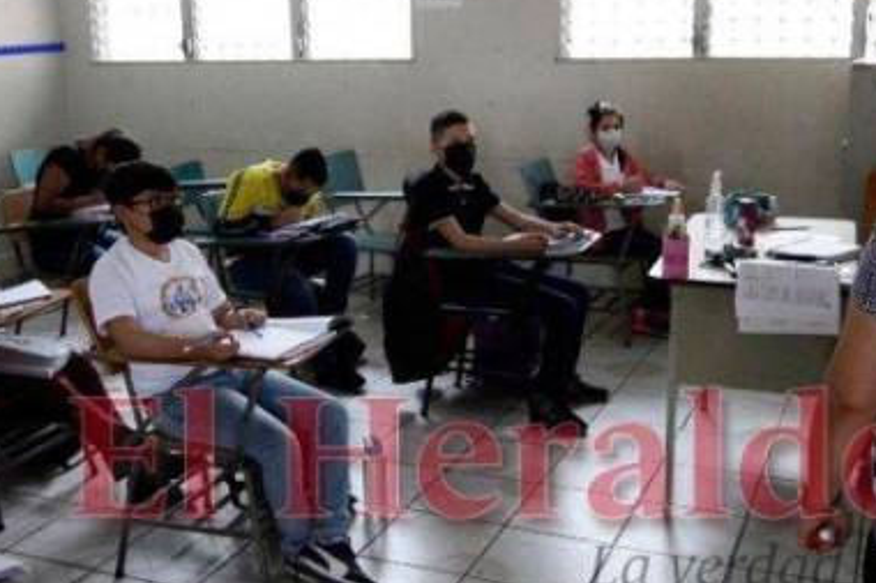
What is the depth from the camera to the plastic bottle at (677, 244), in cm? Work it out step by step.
Edges: (676, 195), (676, 282)
Real span across the line of sight ≈ 28.6 cm
Apparent span = 282 − 195 = 87 px
Focal length ≈ 1120 px
Depth = focal length × real span ÷ apparent span = 1120 × 28.6 ÷ 87 = 368.2 cm
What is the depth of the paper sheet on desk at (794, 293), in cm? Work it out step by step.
Edges: (733, 297), (842, 297)
Real span across the line of sight ≈ 30.1 cm
Apparent span = 842 − 733 = 109 px
Depth = focal length × real span ÷ apparent span = 1120 × 30.1 ÷ 109 = 309.3 cm
